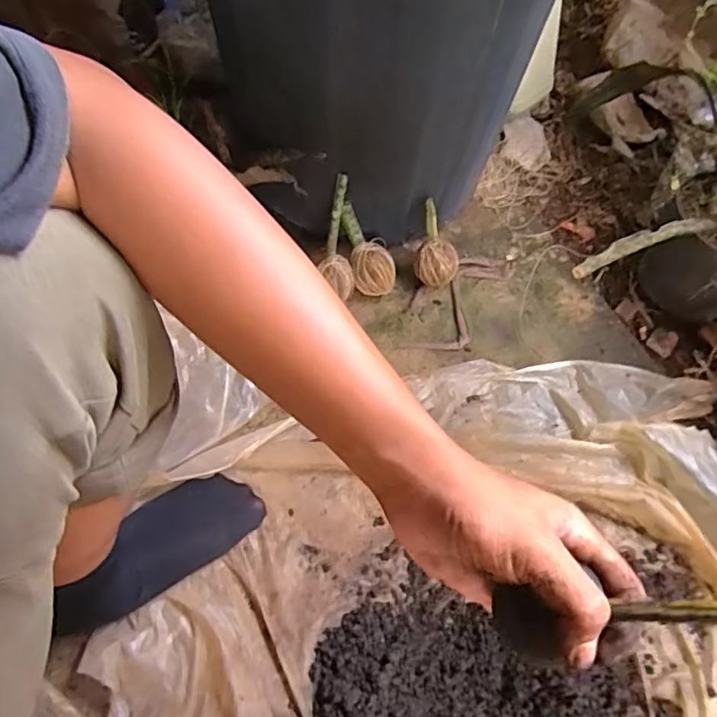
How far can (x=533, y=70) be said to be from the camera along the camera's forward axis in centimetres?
93.5

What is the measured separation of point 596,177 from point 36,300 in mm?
1006

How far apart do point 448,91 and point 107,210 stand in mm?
526

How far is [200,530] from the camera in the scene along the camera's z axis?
627 mm

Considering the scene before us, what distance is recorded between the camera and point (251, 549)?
24.63 inches

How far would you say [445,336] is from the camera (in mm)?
784

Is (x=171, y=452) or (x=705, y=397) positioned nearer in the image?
(x=171, y=452)

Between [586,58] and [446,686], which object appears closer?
[446,686]

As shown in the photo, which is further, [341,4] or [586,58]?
[586,58]

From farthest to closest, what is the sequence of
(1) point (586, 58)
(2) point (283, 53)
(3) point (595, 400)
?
1. (1) point (586, 58)
2. (2) point (283, 53)
3. (3) point (595, 400)

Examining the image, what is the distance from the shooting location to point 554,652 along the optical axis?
0.261 meters

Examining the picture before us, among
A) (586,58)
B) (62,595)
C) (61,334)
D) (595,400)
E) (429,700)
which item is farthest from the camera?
(586,58)

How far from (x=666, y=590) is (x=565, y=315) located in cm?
37.7

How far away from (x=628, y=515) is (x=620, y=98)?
0.776 metres

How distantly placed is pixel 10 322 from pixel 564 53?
1.258 metres

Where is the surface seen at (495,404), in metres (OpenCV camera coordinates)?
(0.179, 0.060, 0.739)

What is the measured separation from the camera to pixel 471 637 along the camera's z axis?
0.596 m

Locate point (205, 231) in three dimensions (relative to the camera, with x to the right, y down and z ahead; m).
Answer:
(-0.068, -0.057, 0.253)

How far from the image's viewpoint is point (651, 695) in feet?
1.914

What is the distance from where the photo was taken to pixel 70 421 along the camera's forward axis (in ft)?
0.798

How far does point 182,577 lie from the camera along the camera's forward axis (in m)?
0.604

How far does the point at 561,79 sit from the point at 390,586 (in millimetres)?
1028

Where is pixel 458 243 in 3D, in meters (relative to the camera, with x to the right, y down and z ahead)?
(0.151, -0.174, 0.858)
